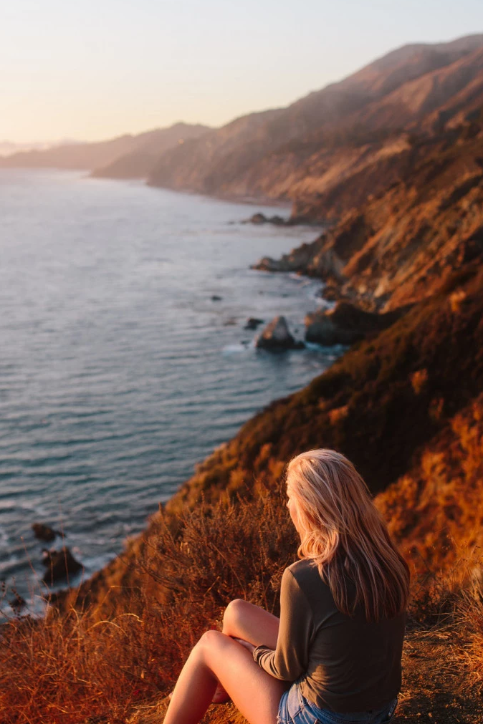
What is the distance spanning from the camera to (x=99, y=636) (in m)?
5.04

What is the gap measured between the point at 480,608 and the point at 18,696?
3.17 m

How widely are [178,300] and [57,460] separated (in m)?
28.7

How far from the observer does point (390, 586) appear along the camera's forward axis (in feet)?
9.97

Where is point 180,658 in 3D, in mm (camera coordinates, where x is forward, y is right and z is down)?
(4794, -424, 2073)

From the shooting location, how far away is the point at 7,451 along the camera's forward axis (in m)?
25.8

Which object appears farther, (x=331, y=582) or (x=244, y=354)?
(x=244, y=354)

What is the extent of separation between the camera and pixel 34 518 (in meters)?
21.3

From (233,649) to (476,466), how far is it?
11588mm

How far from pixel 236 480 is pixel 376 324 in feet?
86.1

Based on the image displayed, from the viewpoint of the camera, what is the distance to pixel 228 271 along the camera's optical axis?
2605 inches

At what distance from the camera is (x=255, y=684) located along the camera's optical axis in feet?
10.9

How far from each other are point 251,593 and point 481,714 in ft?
5.45

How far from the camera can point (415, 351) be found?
18.9 m

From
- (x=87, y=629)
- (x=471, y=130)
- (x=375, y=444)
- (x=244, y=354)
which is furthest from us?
(x=471, y=130)

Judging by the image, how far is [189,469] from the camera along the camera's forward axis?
24.7m

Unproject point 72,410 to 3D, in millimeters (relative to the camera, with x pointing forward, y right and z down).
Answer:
(30140, -7381, 2142)

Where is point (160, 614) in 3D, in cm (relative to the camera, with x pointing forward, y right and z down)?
(496, -58, 183)

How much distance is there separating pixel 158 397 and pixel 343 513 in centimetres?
2957

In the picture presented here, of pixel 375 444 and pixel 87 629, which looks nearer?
pixel 87 629

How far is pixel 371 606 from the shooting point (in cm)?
298

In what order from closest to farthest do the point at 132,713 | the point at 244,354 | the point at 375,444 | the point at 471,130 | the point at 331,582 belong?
the point at 331,582 → the point at 132,713 → the point at 375,444 → the point at 244,354 → the point at 471,130

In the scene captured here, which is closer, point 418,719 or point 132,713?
point 418,719
